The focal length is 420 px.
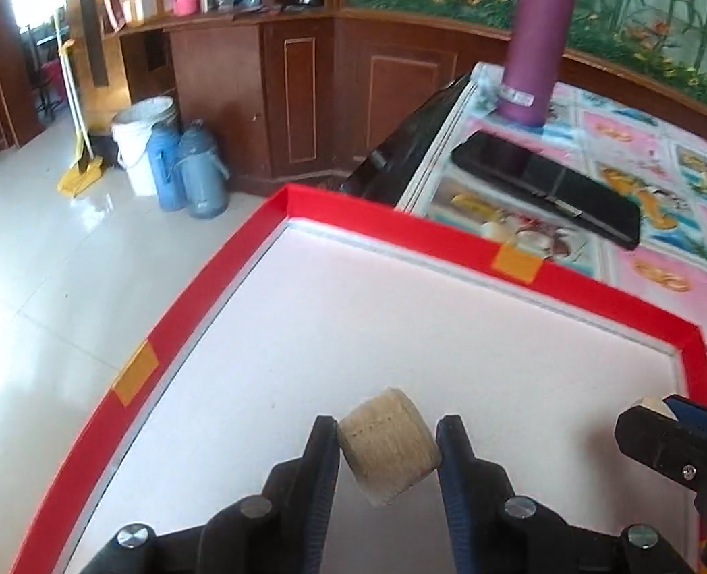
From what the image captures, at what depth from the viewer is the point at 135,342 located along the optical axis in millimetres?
1117

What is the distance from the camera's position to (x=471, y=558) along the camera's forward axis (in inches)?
2.46

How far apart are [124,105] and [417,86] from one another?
1345 mm

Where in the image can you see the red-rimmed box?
(460, 243)

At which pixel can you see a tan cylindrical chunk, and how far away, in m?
(388, 453), 0.105 m

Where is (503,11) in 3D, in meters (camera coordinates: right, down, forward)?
(0.437, -0.864, 1.015)

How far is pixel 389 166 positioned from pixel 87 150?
2100 millimetres

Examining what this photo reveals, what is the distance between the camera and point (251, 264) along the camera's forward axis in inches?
8.28

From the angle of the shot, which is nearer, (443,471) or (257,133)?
(443,471)

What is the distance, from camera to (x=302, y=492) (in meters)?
0.083

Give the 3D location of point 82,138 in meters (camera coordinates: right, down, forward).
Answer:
(-1.394, -0.783, 1.701)

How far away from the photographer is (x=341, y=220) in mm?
232

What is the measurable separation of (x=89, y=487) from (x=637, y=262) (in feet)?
1.168

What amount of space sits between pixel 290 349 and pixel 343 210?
8.6cm

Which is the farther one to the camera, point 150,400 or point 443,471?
point 150,400

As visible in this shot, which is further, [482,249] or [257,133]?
[257,133]

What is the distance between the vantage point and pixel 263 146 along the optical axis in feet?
4.724

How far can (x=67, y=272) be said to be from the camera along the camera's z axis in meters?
1.332
